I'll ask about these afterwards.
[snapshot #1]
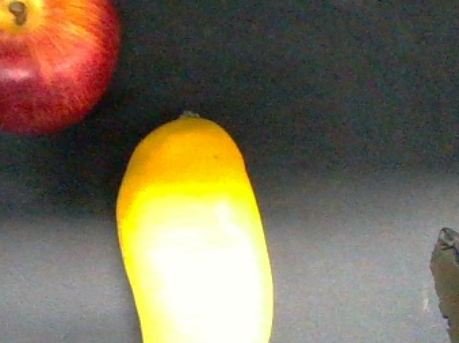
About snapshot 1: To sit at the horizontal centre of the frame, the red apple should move right.
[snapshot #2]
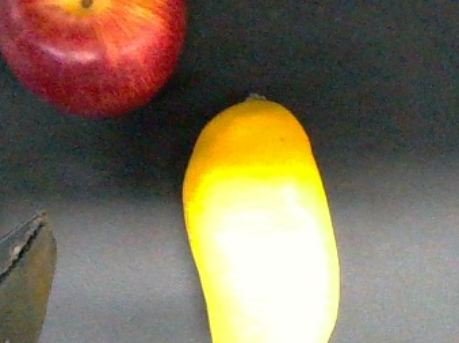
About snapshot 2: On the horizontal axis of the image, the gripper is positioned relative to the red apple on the right.
